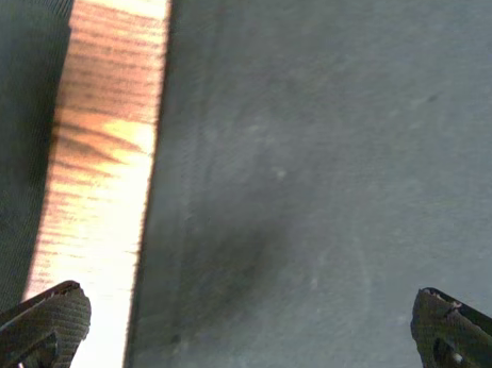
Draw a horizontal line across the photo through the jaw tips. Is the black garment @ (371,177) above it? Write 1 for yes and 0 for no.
1
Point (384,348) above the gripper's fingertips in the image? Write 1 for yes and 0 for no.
0
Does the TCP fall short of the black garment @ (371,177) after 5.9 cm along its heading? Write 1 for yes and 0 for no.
1
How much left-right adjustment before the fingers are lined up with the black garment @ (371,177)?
6.0 cm to the right
